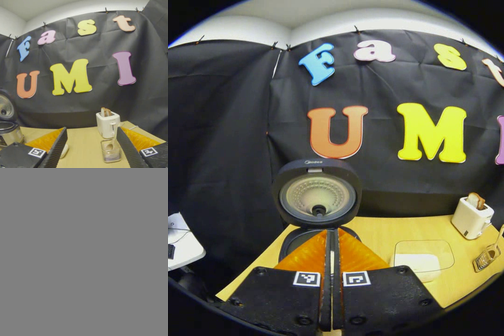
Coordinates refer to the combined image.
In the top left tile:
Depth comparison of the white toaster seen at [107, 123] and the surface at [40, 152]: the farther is the white toaster seen at [107, 123].
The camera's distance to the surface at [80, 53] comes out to eight hundred eighty-one millimetres.
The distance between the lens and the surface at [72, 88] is eight hundred twenty-eight millimetres.
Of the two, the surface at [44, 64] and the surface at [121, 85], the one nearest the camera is the surface at [121, 85].
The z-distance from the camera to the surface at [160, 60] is six hundred sixty-seven millimetres.
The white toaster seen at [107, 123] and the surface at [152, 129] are four hundred forty-two millimetres apart.
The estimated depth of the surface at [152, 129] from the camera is five hundred eighty-seven millimetres.
